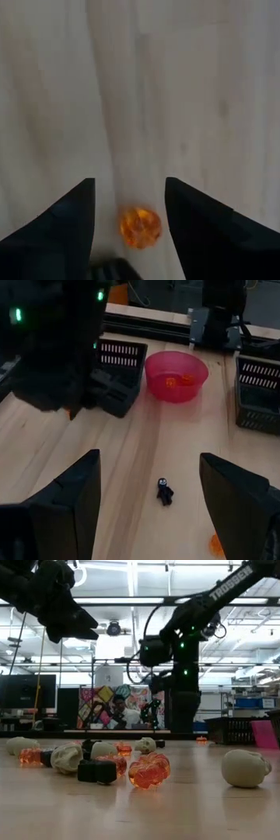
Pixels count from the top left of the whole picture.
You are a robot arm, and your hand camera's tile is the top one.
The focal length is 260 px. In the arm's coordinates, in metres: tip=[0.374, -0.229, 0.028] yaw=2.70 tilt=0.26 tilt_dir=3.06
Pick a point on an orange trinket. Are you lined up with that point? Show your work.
Orange trinket: at (139, 226)
Spot straight below the gripper: (108, 165)
Offset right in the image ≈ 0.018 m
Offset up in the image ≈ -0.037 m
Image right, in the arm's axes = (cos(yaw), sin(yaw)) = (cos(2.70), sin(2.70)) = (-0.904, 0.427)
Image up, in the arm's axes = (-sin(yaw), cos(yaw)) = (-0.427, -0.904)
Move = offset right · image right + offset up · image up = 0.018 · (-0.904, 0.427) + (-0.037) · (-0.427, -0.904) = (0.000, 0.041) m
New position = tip + move = (0.374, -0.229) + (0.000, 0.041) = (0.374, -0.188) m
Length of the move = √(0.000² + 0.041²) = 0.041 m
Lined up (within 0.02 m)? 0.041 ≥ 0.02, so no
